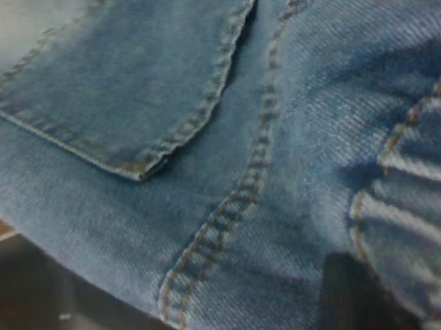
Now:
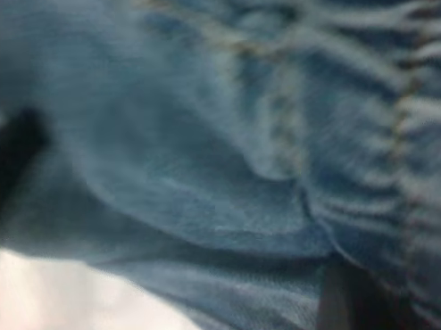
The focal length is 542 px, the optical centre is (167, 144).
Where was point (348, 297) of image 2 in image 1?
on the gripper
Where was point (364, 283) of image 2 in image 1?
on the gripper
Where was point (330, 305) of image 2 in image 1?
on the gripper
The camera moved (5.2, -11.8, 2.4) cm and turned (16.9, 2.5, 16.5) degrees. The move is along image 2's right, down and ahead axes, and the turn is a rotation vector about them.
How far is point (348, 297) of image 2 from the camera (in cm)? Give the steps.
Match in image 1: it moves with the camera, so can't triangulate
Depth ~ 10.3 cm
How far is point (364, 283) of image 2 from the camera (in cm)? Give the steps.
Match in image 1: it moves with the camera, so can't triangulate
Depth ~ 10.7 cm
